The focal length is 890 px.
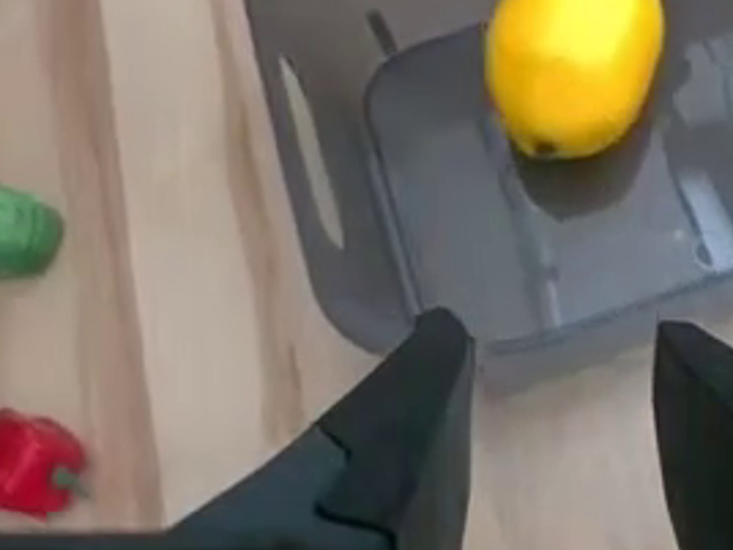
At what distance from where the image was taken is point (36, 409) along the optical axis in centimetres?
30.0

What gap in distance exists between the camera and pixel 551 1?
234 millimetres

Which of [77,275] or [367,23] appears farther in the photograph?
[77,275]

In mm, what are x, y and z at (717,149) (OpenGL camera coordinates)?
(108, 38, -258)

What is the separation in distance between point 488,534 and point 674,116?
13.7 centimetres

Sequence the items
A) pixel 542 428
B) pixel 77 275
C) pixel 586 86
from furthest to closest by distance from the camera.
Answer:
1. pixel 77 275
2. pixel 542 428
3. pixel 586 86

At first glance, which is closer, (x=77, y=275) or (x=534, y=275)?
(x=534, y=275)

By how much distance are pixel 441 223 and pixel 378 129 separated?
41 millimetres

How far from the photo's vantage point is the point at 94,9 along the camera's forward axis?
1.145 feet

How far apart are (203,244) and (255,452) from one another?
2.81 inches

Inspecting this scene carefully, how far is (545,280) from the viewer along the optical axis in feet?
0.858

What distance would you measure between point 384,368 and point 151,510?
0.208 m

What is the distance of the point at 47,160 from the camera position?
0.331 m

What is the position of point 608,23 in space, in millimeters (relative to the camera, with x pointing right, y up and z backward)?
(66, 69, -230)

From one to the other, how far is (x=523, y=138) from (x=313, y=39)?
0.245 ft

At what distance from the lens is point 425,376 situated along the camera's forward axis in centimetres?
8.6

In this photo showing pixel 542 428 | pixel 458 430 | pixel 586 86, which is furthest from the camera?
pixel 542 428

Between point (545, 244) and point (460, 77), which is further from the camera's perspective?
point (460, 77)

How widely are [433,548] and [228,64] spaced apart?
0.273 metres

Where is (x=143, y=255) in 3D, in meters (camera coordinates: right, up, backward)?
(-0.072, 0.007, -0.307)

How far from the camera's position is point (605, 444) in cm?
24.5

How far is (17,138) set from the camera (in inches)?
13.33

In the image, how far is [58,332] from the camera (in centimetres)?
30.6
